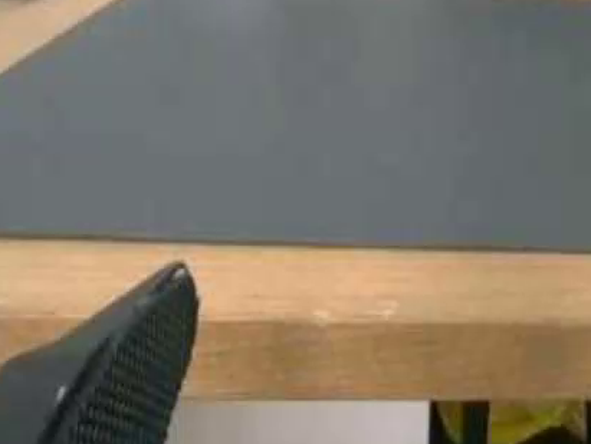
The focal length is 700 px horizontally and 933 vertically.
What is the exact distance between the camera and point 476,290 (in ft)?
0.611

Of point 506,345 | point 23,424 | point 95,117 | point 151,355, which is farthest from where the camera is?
point 95,117

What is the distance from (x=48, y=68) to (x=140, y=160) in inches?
4.71

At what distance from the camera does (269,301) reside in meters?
0.183

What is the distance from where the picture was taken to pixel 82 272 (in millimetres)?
198

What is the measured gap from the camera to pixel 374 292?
0.186 meters

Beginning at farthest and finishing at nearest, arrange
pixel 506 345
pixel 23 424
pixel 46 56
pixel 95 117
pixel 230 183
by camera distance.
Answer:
pixel 46 56 > pixel 95 117 > pixel 230 183 > pixel 506 345 > pixel 23 424

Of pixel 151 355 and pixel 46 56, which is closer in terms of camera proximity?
pixel 151 355

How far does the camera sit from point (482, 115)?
0.305 m

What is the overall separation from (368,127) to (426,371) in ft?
0.433

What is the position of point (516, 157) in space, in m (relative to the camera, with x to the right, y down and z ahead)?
(0.088, -0.020, 0.267)

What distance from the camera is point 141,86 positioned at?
0.333 meters

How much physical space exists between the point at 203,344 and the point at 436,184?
0.104 meters

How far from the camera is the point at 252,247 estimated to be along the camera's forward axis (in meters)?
0.209

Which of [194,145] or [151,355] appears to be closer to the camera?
[151,355]

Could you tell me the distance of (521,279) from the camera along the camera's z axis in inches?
7.57

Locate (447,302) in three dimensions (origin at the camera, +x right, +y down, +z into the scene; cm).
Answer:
(4.1, 1.6, 18.2)

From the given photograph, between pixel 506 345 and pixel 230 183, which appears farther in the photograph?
pixel 230 183

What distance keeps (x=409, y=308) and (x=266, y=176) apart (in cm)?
8.7

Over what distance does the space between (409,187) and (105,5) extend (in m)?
0.302

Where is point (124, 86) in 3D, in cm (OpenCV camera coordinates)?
(-7.6, -4.7, 33.2)

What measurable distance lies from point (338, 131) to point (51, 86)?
0.435 ft

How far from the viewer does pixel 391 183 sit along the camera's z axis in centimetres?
24.7
